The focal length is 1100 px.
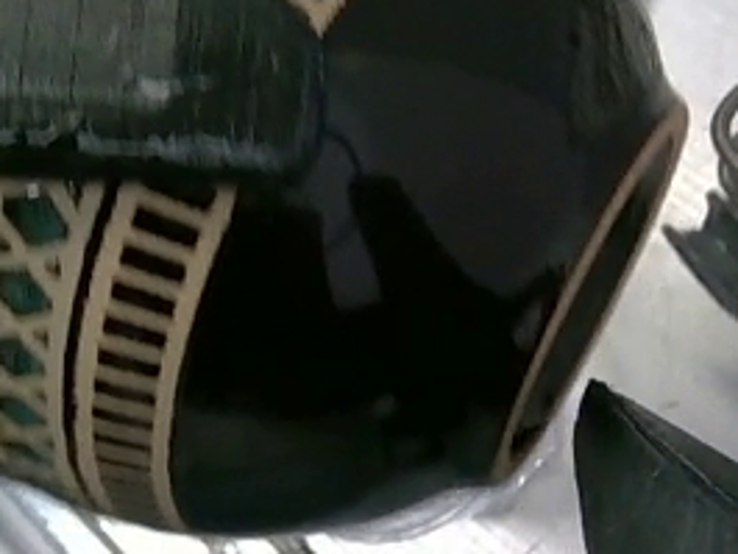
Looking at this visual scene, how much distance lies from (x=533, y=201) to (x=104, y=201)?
0.042 m

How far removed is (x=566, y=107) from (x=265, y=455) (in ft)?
0.154

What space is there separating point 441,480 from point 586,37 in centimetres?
5.0

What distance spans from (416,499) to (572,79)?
5.0 centimetres

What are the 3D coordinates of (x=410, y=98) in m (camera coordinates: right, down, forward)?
(0.004, -0.017, 0.102)

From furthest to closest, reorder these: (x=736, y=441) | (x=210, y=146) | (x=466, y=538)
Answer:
(x=466, y=538) > (x=736, y=441) > (x=210, y=146)

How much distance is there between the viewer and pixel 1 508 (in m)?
0.439

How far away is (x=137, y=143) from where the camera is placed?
9.1 centimetres

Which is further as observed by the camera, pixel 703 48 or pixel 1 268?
pixel 703 48

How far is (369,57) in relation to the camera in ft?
0.328

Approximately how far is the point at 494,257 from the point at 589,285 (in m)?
0.017

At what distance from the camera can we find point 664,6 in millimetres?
385

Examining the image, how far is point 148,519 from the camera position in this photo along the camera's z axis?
0.124 m

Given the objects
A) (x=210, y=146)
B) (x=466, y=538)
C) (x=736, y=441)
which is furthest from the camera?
(x=466, y=538)

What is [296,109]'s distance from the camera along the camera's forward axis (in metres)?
0.092

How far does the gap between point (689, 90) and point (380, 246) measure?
300mm

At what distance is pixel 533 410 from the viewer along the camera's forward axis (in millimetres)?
124

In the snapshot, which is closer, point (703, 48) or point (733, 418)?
point (733, 418)

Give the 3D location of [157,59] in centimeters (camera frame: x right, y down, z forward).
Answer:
(-1.8, -1.8, 9.2)

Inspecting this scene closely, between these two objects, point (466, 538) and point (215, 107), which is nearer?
point (215, 107)

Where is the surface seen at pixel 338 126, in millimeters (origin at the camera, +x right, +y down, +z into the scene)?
(-3, -14, 99)

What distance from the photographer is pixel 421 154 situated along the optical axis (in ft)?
0.339

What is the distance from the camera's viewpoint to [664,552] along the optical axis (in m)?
0.114
